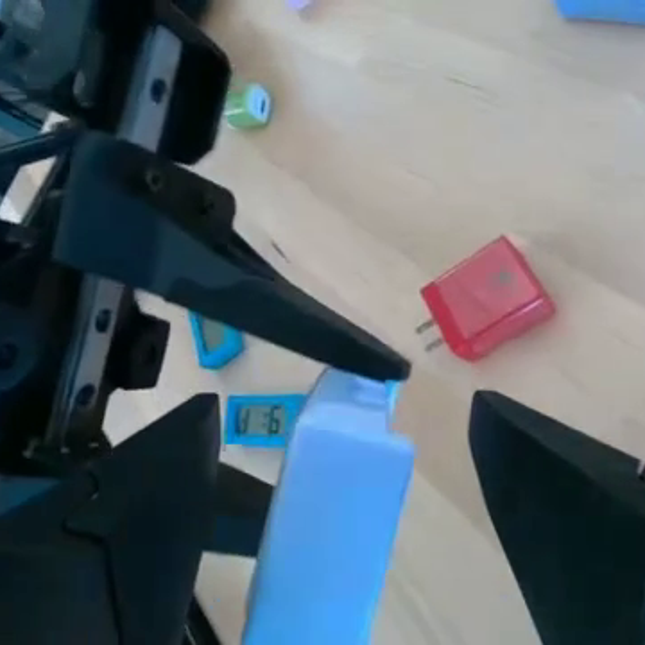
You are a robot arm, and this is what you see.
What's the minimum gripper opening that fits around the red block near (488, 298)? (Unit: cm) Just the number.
5.5
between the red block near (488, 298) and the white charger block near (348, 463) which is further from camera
red block
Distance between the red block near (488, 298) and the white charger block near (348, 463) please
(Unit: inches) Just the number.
10.0
